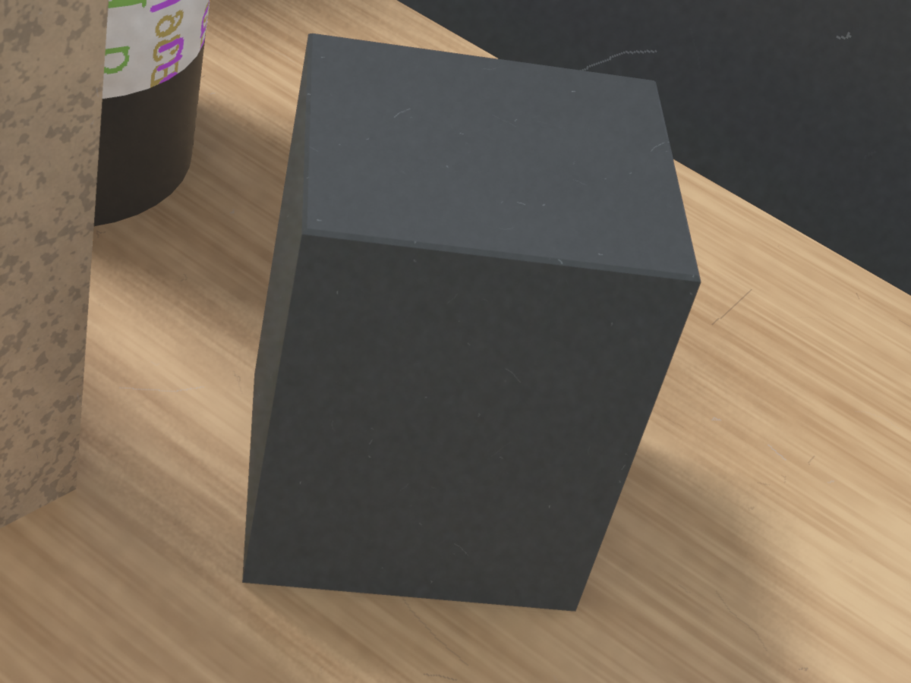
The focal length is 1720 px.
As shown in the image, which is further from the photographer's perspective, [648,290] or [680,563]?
[680,563]

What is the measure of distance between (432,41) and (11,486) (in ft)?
0.760

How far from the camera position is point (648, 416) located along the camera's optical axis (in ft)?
1.101

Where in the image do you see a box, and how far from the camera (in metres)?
[461, 324], 0.317 metres

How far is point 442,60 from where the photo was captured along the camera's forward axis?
1.142 feet

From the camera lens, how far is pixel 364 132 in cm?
32.5

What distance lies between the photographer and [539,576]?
368 mm

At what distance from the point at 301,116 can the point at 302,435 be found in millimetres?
63

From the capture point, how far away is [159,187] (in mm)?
448

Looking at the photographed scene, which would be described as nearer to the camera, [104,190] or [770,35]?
[104,190]

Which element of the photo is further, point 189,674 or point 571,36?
point 571,36

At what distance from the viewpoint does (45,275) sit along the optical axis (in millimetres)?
325

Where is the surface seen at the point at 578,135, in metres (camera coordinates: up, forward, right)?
(0.040, 0.338, 0.024)

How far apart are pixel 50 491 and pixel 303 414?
71 millimetres

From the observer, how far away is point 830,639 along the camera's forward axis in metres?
0.386

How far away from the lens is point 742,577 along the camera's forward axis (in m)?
0.394

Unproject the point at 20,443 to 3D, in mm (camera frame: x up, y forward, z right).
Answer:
(-21, 351, -89)

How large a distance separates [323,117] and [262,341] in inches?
3.17
